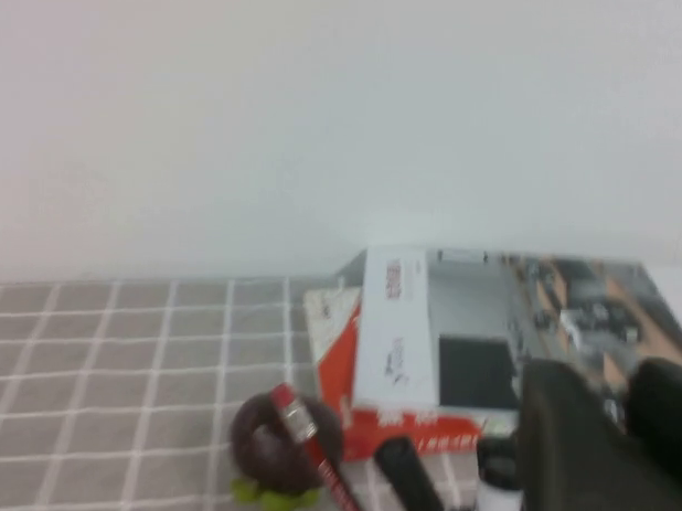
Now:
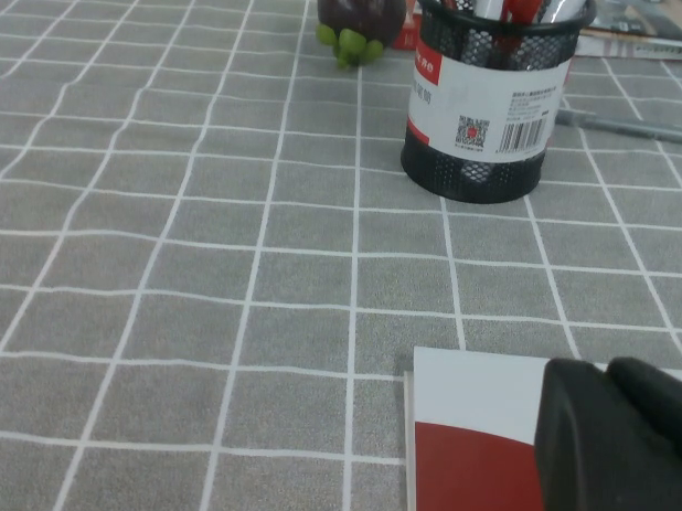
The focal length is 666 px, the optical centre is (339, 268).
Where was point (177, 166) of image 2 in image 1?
out of view
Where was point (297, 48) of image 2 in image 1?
[208, 482]
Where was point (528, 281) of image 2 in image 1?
out of view
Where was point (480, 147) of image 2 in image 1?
out of view
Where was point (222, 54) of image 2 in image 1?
out of view
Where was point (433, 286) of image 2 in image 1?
out of view
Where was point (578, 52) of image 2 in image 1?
hidden
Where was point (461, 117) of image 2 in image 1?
out of view
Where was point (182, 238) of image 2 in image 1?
out of view
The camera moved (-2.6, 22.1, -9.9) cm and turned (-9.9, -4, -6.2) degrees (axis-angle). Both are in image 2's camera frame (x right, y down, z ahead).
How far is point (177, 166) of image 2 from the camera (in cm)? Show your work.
In image 1: out of view, so can't triangulate
Depth ≈ 39.1 cm
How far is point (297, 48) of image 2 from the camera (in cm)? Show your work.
In image 1: (208, 482)
Lens distortion: small
Corrected for the turn = (208, 482) rotated by (9.9, 4, 6.2) degrees = (245, 347)
Disparity in y = 347 − 48 = 299 px
Pixels from centre = 347 − 268 = 79 px
Depth = (focal length × move down − pixels from centre × move ahead) ÷ disparity = (666 × 22.1 − 79 × (-9.9)) ÷ 299 = (14718.6 − (-782.1)) ÷ 299 = 15500.7 ÷ 299 = 51.8 cm
